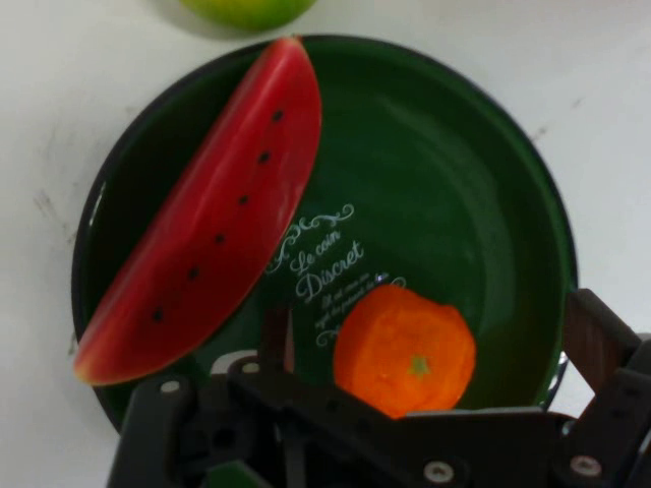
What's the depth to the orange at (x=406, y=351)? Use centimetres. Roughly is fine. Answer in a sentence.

From the lens, the orange at (x=406, y=351) is about 25 cm away.

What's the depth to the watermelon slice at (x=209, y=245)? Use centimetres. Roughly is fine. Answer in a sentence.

From the lens, the watermelon slice at (x=209, y=245) is about 25 cm away.

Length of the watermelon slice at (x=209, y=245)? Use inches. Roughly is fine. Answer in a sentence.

Tip to tip, the watermelon slice at (x=209, y=245) measures about 6 in.

